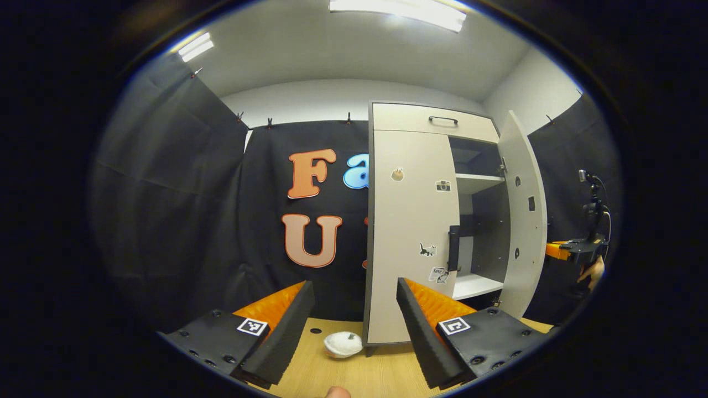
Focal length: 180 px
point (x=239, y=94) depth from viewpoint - 185.4 cm.
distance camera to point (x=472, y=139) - 52.1 cm.
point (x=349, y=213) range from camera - 91.5 cm.
